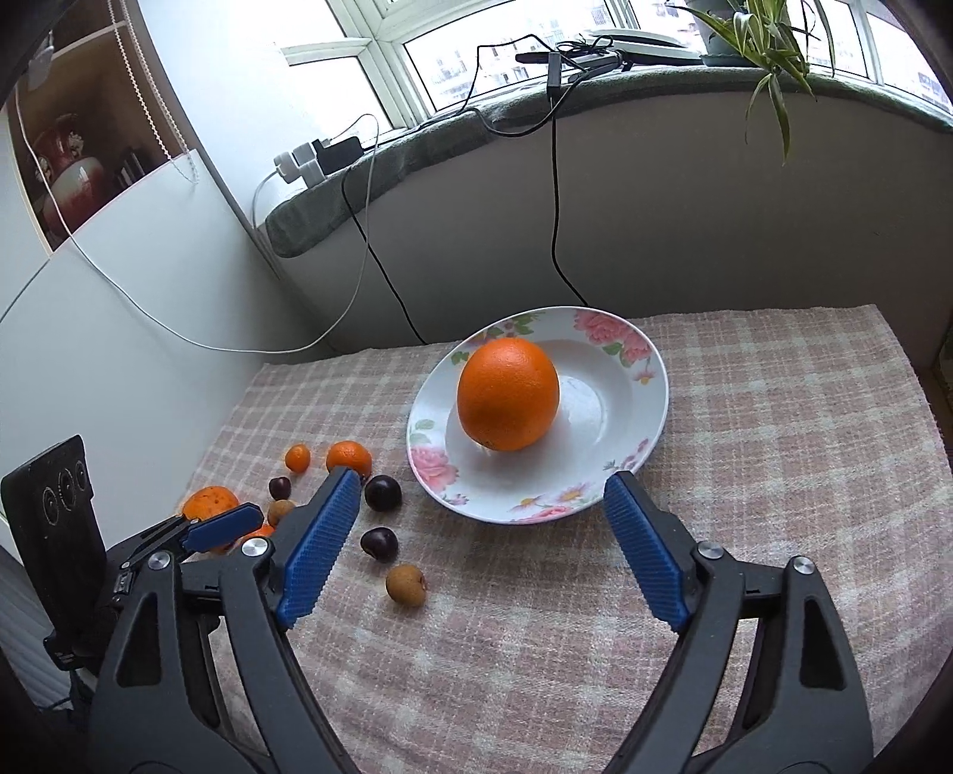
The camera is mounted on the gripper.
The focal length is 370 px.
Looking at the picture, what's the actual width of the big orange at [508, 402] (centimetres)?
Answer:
roughly 6.2 centimetres
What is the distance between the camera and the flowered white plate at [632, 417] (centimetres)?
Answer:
roughly 20.9 centimetres
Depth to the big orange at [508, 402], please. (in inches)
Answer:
roughly 8.0 inches
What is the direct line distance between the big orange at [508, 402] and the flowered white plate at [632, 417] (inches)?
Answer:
roughly 3.1 inches
